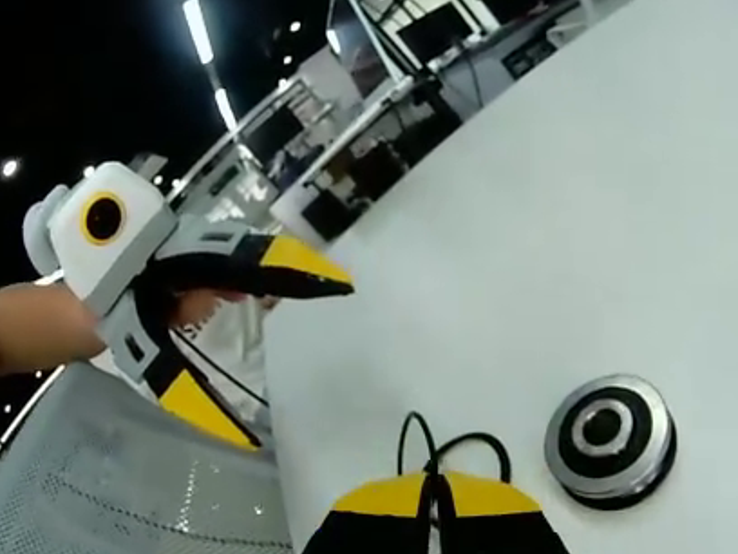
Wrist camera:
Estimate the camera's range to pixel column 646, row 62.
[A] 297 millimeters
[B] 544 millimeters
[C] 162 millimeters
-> A
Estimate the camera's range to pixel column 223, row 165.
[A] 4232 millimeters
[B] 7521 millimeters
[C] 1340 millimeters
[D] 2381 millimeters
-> A
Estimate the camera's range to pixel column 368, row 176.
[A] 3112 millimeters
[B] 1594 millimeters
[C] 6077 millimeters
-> A
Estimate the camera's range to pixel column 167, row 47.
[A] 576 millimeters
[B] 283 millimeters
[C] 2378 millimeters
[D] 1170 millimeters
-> C
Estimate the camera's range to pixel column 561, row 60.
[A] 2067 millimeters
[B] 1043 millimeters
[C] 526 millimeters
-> C
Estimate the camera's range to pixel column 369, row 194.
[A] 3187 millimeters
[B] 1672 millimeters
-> A
